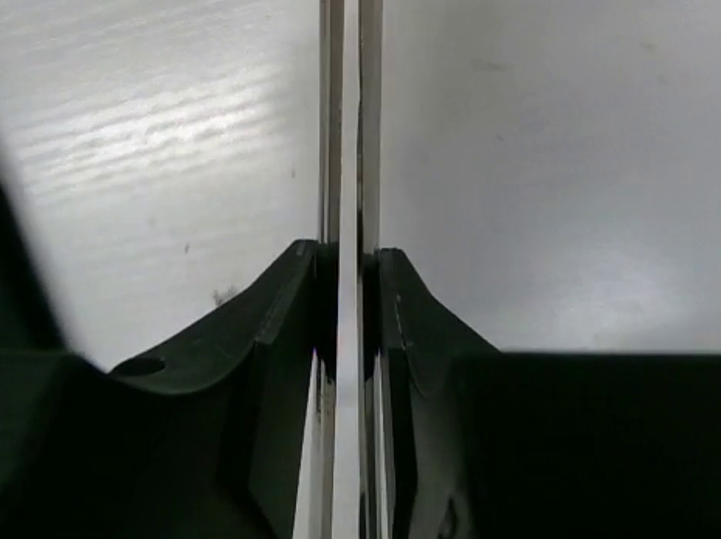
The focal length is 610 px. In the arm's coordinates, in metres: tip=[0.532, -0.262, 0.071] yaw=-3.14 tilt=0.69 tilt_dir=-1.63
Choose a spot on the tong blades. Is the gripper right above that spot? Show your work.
Tong blades: at (371, 45)
Going straight down, the gripper lands at: (344, 210)
Gap right in the image ≈ 0.008 m
Gap up in the image ≈ 0.052 m
Image right, in the arm's axes = (cos(yaw), sin(yaw)) = (cos(-3.14), sin(-3.14)) = (-1.000, -0.002)
Image up, in the arm's axes = (-sin(yaw), cos(yaw)) = (0.002, -1.000)
Move = gap right × image right + gap up × image up = 0.008 × (-1.000, -0.002) + 0.052 × (0.002, -1.000) = (-0.008, -0.052) m
Goal = tip + move = (0.532, -0.262) + (-0.008, -0.052) = (0.524, -0.314) m
Length of the move = √((-0.008)² + (-0.052)²) = 0.053 m
Lined up (within 0.02 m)? 0.053 ≥ 0.02, so no
